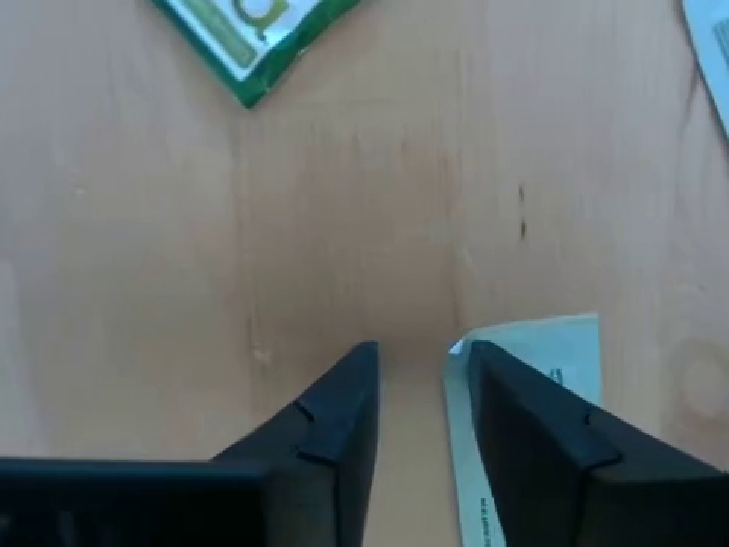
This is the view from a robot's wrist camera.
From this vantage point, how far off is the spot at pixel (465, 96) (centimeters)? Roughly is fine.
Around 9 cm.
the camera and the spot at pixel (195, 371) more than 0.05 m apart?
Yep.
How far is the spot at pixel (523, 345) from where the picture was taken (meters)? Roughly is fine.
Around 0.10 m.
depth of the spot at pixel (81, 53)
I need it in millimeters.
Around 85 mm.
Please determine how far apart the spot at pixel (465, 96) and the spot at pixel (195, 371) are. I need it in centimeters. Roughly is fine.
Around 7 cm.
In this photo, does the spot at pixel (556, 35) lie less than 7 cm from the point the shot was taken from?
Nope.
